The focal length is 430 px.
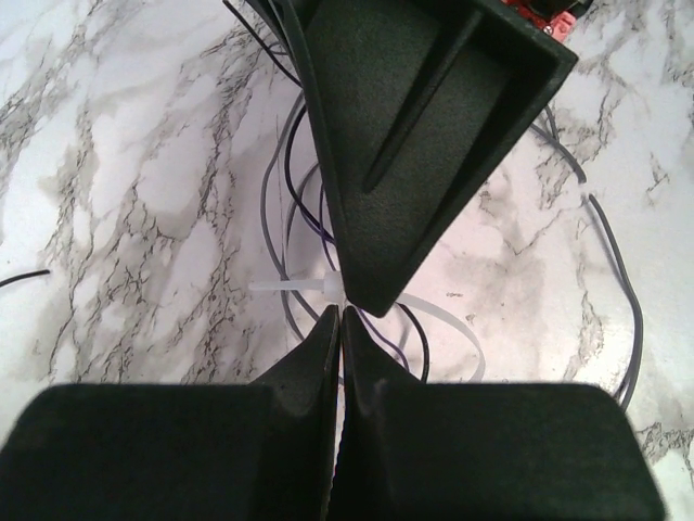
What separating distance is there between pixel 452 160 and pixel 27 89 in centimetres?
34.2

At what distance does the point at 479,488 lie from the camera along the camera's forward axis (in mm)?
29

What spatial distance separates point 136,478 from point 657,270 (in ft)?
0.873

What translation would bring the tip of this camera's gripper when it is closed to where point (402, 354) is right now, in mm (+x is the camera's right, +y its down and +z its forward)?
(36, 30, 73)

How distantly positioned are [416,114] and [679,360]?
201 millimetres

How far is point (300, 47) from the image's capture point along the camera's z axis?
96 mm

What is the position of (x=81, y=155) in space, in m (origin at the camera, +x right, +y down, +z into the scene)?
(-0.178, -0.072, 0.283)

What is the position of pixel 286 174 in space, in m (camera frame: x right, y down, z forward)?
(-0.037, -0.054, 0.264)

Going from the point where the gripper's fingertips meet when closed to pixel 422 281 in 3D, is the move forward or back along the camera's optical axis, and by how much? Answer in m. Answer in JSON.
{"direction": "forward", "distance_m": 0.085}

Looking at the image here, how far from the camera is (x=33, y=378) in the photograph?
0.777 feet

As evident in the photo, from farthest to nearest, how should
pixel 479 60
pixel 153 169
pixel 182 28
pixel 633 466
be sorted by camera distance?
pixel 182 28
pixel 153 169
pixel 479 60
pixel 633 466

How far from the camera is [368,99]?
0.347ft

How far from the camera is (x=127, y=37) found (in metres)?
0.314

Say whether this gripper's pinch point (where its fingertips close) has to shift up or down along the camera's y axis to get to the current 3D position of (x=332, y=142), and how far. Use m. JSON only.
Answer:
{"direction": "up", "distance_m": 0.048}

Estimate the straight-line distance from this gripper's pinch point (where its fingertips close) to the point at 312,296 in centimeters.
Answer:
8.8

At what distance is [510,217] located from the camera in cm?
24.2

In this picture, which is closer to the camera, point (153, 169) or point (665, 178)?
point (665, 178)

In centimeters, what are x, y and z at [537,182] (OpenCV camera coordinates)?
(11.1, -4.6, 24.7)

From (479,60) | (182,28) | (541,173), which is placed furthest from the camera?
(182,28)

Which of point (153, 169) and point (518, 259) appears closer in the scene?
point (518, 259)

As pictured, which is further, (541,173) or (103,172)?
(103,172)

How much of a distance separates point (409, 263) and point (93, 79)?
305mm

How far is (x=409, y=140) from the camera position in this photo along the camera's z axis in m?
0.108

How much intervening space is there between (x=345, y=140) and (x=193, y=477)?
0.092m

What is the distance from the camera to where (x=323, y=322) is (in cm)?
12.6

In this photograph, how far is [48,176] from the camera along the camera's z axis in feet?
0.920

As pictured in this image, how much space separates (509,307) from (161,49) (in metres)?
0.297
